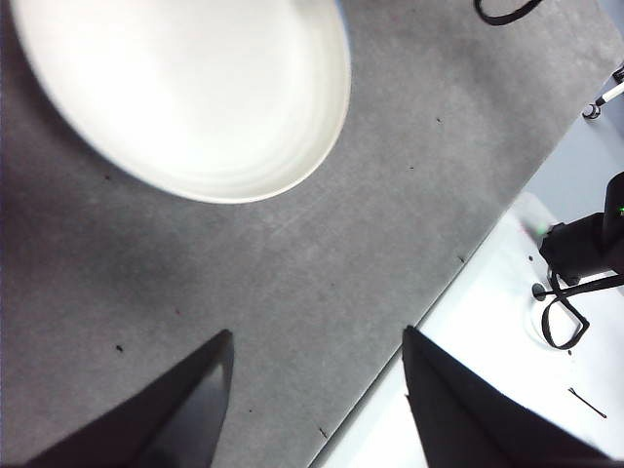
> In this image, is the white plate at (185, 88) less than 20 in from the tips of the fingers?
yep
